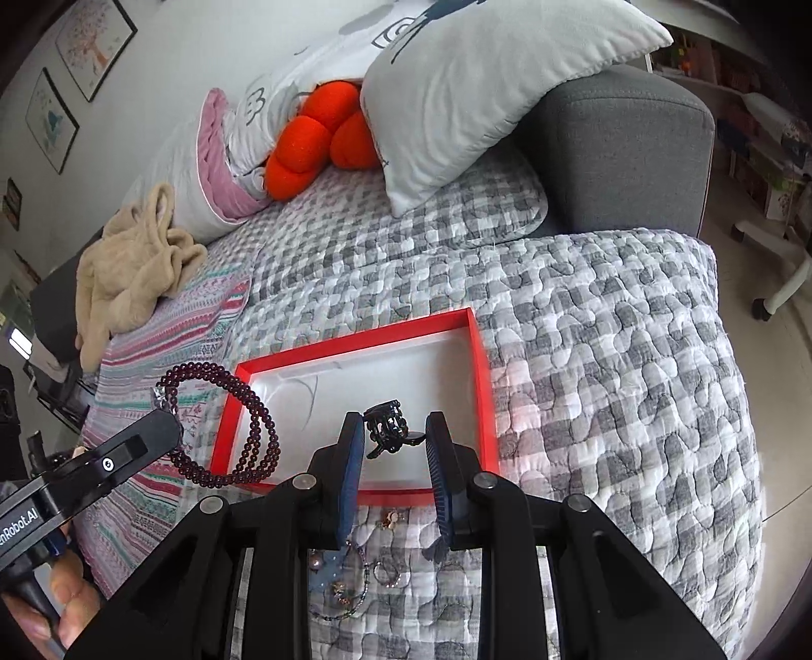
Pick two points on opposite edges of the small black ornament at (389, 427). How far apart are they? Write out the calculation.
True size: about 2.1 cm
Endpoints: (381, 403), (397, 451)
Size in pixels = sqrt((397 - 381)^2 + (451 - 403)^2) = 51 px
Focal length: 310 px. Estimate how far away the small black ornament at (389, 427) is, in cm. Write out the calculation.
Distance = focal length * true size / size in pixels = 310 * 2.1 / 51 = 12.8 cm
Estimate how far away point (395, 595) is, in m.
0.137
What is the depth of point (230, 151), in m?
0.667
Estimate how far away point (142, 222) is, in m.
0.621
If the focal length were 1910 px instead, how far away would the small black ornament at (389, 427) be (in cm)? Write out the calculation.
Distance = focal length * true size / size in pixels = 1910 * 2.1 / 51 = 78.6 cm
